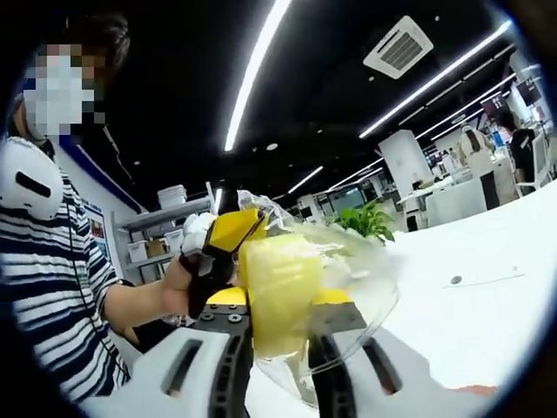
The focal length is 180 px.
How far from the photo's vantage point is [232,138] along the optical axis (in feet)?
8.969

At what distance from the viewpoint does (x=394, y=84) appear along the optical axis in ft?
7.197

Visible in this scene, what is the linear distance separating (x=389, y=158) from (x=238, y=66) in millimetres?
4698

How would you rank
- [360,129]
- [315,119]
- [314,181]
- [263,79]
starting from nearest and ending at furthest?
1. [263,79]
2. [315,119]
3. [360,129]
4. [314,181]

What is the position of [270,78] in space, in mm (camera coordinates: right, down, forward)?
(-121, -1515, 1806)

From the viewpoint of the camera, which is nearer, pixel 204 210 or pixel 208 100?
pixel 208 100

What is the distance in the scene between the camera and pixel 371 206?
729 millimetres

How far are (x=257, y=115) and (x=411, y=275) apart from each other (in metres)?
2.636

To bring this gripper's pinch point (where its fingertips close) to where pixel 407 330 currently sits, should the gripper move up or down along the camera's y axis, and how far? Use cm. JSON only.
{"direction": "down", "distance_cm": 23.0}

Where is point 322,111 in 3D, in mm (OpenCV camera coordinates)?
(712, -1592, 2763)

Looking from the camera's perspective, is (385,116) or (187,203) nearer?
(187,203)

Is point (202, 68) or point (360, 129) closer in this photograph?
point (202, 68)

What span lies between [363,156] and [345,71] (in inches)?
136.96

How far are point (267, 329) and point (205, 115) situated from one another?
261.2cm

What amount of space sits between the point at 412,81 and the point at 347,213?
3409 millimetres

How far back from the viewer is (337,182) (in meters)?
4.935

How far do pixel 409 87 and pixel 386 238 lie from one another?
3450mm

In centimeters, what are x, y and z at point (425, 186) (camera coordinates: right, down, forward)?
(292.2, -38.6, 284.3)

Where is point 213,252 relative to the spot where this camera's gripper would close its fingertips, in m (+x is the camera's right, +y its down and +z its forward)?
(-0.070, -0.014, 0.024)

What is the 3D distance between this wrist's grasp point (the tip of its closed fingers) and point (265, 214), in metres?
0.054

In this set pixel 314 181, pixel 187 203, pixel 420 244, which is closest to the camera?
pixel 420 244

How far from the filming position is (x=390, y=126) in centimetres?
391.4

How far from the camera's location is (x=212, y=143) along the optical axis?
2803 millimetres

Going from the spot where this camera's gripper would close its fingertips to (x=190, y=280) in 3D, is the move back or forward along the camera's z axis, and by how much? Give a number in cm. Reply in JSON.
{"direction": "forward", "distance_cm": 6.3}

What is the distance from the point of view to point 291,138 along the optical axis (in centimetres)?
341.8

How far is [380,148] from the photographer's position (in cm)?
469.5

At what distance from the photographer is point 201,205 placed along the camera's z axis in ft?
7.484
